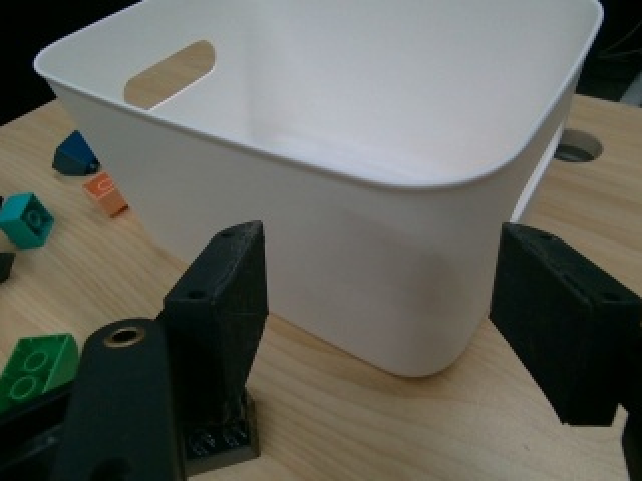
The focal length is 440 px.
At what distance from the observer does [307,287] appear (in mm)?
213

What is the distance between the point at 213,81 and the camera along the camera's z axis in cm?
34.2

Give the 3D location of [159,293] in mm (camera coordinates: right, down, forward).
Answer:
(-112, 37, 309)

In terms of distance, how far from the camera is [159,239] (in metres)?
0.307

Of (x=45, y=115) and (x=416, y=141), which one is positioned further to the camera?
(x=45, y=115)

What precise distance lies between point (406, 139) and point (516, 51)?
105mm

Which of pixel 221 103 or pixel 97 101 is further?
pixel 221 103

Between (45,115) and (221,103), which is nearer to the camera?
(221,103)

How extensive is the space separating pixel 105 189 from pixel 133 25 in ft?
0.459

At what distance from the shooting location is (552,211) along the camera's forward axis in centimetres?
30.8

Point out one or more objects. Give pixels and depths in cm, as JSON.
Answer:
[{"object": "teal brick", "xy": [27, 217], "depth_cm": 35.5}]

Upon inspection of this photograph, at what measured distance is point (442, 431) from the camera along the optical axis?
0.218 meters

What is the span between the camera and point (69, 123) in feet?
1.653

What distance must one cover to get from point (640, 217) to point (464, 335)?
18.8 cm

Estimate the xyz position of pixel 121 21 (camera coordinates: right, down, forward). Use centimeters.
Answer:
(-12.3, -13.6, 27.4)

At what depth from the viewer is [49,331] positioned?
301 mm

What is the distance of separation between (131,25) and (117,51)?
1.9 cm

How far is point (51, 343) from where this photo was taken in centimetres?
27.0
